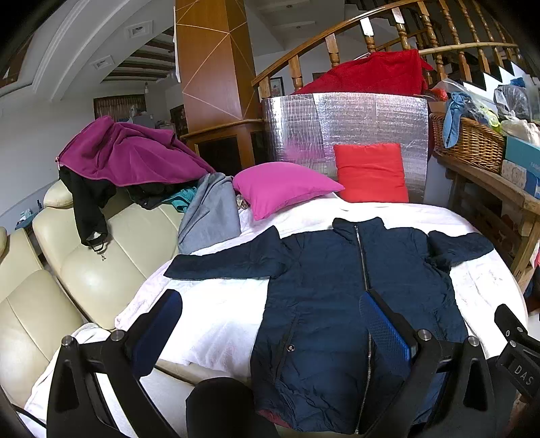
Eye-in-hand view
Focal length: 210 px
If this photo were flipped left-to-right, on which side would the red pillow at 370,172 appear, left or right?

left

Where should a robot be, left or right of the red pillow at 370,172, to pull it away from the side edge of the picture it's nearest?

left

